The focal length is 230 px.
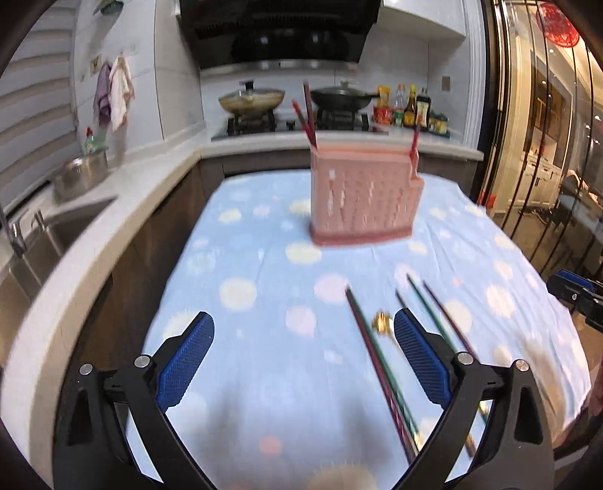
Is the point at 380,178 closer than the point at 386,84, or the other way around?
the point at 380,178

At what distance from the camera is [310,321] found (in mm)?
255

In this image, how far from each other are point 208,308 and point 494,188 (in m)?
1.366

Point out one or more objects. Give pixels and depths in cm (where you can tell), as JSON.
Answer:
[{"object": "steel pot", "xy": [81, 175]}, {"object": "sink", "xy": [49, 234]}, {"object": "pink utensil basket", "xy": [364, 200], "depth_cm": 32.1}, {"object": "gold-headed spoon", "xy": [383, 322], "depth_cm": 24.1}, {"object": "blue dotted tablecloth", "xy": [264, 294], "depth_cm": 28.6}]

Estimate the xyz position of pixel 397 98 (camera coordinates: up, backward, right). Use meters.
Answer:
(0.906, -1.141, 0.590)

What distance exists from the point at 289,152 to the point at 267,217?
1.579 feet

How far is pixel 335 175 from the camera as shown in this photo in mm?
295

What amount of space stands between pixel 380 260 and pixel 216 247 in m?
0.259

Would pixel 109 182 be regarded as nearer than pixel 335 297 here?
No

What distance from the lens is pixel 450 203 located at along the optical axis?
0.501 metres

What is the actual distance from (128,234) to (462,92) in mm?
1545

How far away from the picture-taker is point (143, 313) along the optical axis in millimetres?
388

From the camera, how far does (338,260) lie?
338 mm

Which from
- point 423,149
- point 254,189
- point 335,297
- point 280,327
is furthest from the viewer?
point 423,149

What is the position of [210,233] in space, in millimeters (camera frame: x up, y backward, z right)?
(20, -391, -163)

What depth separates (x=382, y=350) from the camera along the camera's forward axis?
0.221 meters

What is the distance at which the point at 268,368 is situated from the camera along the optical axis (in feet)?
0.682

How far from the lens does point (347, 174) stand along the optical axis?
295mm
